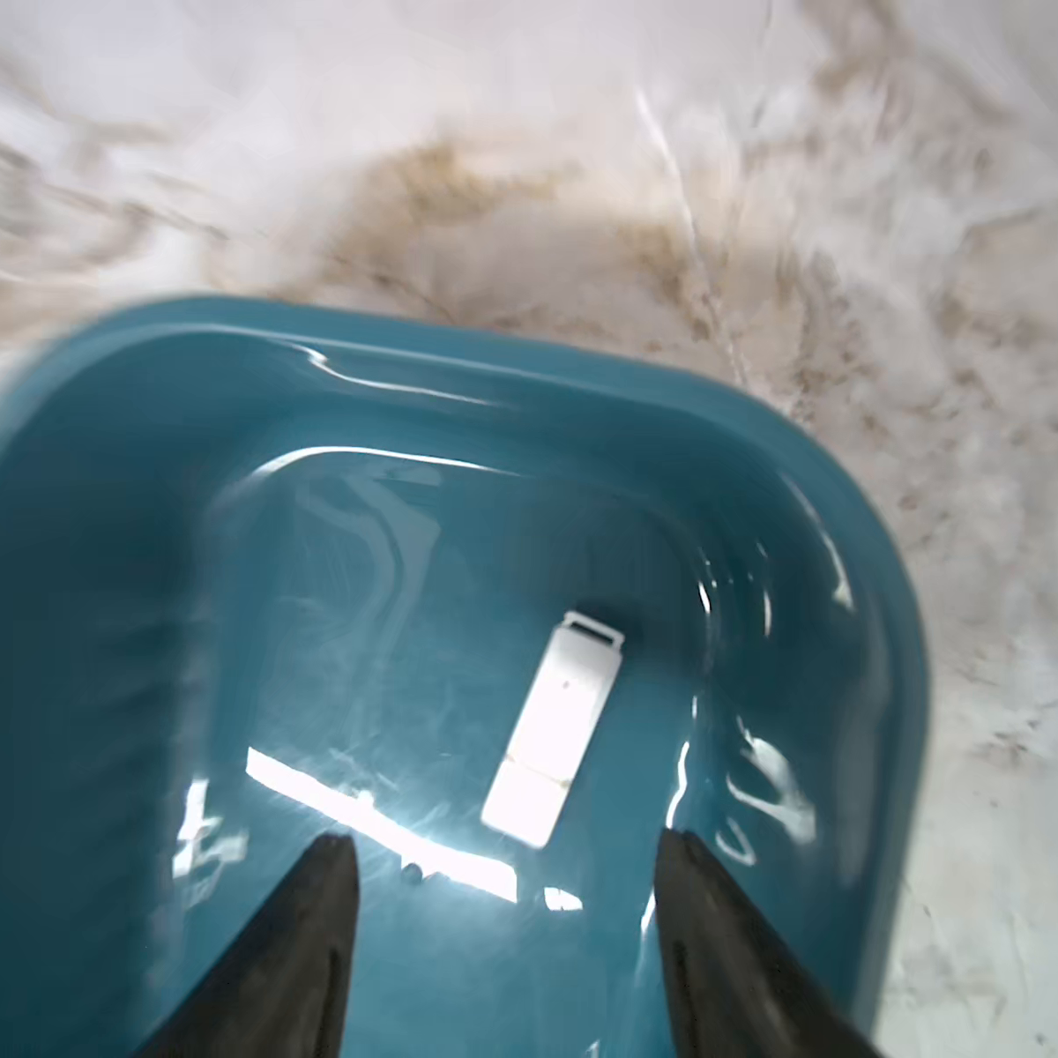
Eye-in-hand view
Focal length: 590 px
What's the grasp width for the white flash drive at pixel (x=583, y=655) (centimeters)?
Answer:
1.8 centimeters
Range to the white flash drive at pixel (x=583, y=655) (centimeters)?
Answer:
14.8 centimeters
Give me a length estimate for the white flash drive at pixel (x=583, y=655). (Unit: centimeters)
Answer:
5.5 centimeters
